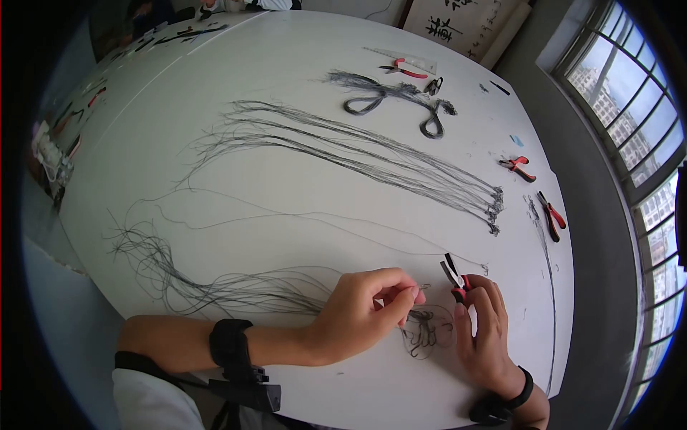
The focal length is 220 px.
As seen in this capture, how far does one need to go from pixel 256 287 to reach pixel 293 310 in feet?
0.15

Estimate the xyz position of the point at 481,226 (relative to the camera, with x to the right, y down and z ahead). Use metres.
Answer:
(0.189, 0.014, 0.301)

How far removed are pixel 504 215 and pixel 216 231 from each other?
0.43 m

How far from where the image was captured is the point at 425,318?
232mm

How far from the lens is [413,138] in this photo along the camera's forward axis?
0.34 meters

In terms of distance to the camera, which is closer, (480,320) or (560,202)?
(480,320)

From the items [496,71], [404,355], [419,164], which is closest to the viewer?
[404,355]

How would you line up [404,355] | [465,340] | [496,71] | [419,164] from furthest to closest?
[496,71], [419,164], [404,355], [465,340]

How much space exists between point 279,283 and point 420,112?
1.232 feet

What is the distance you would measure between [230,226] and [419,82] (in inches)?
19.76

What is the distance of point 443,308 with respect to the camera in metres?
0.24

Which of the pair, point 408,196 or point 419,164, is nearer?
point 408,196

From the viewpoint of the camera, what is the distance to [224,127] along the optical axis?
0.934ft

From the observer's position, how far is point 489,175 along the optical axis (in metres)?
0.35

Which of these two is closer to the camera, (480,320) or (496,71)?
(480,320)

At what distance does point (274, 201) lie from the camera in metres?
0.25

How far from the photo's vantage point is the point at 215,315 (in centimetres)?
18.3

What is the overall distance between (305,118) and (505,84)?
3.097 feet

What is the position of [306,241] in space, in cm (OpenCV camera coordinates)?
(-5.8, 2.7, 23.9)

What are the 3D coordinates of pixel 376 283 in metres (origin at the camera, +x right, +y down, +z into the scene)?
(0.015, 0.054, 0.174)

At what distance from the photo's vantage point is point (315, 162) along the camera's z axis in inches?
11.25

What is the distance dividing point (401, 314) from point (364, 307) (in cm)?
3.1

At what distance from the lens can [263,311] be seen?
202mm
